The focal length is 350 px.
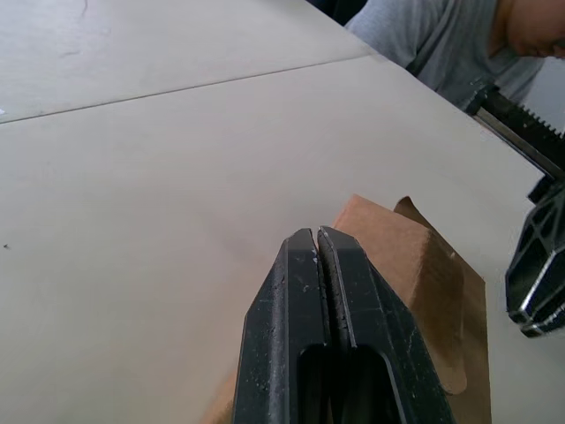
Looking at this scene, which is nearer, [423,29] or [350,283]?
[350,283]

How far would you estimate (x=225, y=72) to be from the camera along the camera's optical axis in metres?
0.316

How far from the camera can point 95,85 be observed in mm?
236

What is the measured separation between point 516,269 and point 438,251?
1.02 inches

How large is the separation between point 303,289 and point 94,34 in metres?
0.307

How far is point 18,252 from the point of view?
0.138 meters

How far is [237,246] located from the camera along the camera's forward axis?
18.4 cm

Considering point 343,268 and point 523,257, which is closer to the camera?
point 343,268

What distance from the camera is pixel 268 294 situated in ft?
0.228

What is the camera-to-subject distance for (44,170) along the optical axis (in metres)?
0.171

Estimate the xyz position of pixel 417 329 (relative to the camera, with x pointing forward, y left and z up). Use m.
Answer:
(0.062, -0.024, -0.022)

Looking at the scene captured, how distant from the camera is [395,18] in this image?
25.79 inches

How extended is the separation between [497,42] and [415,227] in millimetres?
814

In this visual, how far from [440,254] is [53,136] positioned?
202 mm

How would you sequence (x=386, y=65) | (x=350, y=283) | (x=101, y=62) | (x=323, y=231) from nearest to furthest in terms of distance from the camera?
(x=350, y=283), (x=323, y=231), (x=101, y=62), (x=386, y=65)

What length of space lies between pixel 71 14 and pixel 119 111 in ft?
0.444

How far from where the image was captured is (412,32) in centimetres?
66.6

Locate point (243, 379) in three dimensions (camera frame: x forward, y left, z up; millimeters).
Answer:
(56, 6, -27)

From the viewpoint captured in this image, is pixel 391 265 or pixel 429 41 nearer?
pixel 391 265

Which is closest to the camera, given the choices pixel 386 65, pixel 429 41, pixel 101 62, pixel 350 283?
pixel 350 283

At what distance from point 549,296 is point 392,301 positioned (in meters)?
0.048

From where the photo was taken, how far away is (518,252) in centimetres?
10.3

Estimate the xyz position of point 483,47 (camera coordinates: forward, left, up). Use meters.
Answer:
(0.730, -0.427, 0.346)
